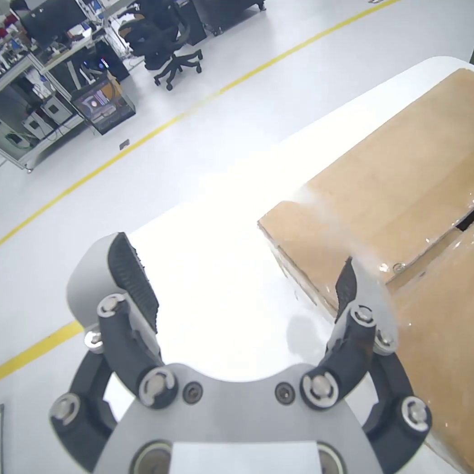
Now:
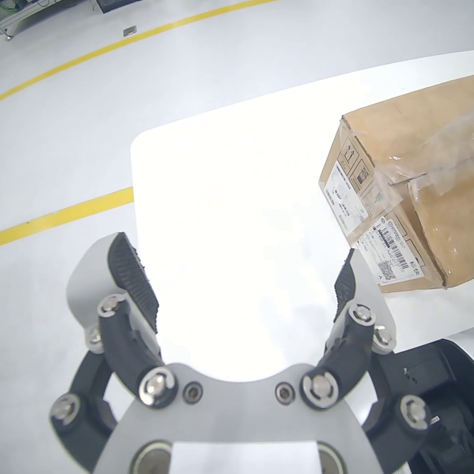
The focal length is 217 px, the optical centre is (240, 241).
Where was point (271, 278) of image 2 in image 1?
hidden
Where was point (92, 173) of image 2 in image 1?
hidden
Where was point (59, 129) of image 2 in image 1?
[74, 240]
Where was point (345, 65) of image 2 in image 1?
[313, 114]
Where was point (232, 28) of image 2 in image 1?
[206, 118]
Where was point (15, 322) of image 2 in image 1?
[43, 444]
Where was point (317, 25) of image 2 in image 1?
[278, 90]
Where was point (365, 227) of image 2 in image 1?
hidden
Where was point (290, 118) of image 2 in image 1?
[242, 199]
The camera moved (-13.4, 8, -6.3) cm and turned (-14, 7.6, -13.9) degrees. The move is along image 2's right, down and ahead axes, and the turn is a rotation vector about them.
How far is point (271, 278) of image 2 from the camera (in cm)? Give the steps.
Same point in image 1: hidden, so can't triangulate
Estimated depth ≈ 39.5 cm
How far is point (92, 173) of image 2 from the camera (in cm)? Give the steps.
Same point in image 1: hidden, so can't triangulate
Estimated depth ≈ 129.4 cm
